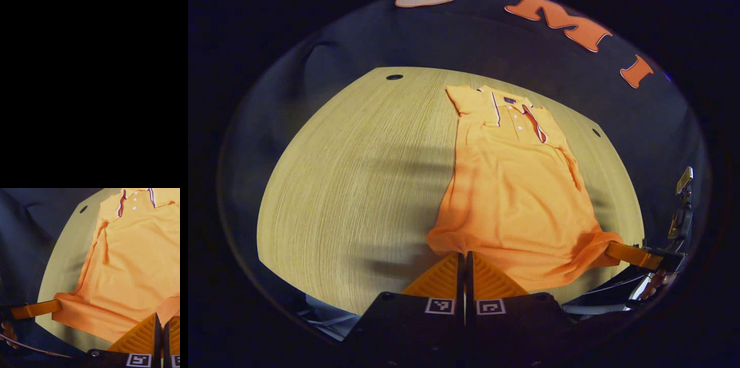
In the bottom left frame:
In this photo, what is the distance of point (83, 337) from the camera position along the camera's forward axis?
0.31 m

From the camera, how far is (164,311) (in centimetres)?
13.0

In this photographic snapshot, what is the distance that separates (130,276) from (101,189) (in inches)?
26.70

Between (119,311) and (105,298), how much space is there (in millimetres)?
50

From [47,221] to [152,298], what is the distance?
2.960ft

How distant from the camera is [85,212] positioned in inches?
24.13

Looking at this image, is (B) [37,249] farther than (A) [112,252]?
Yes

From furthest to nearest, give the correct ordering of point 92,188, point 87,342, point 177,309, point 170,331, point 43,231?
1. point 43,231
2. point 92,188
3. point 87,342
4. point 177,309
5. point 170,331

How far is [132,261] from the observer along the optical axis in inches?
10.06

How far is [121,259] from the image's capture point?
0.906ft

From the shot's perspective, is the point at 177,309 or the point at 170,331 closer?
the point at 170,331

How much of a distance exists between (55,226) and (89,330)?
855 mm

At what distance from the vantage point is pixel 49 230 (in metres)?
0.93

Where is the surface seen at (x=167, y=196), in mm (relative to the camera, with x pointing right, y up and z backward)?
(162, 221, -247)

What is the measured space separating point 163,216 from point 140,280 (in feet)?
0.54

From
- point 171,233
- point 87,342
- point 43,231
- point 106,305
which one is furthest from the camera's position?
point 43,231

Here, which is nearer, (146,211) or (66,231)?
(146,211)

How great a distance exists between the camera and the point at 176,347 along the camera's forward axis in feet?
0.26

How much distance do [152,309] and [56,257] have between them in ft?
1.67

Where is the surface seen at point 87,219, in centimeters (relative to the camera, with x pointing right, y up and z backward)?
(-2.6, 25.8, -54.3)

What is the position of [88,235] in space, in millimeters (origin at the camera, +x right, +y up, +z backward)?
(-11, 156, -464)

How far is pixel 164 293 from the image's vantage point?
18.7cm

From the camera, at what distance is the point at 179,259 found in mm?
182
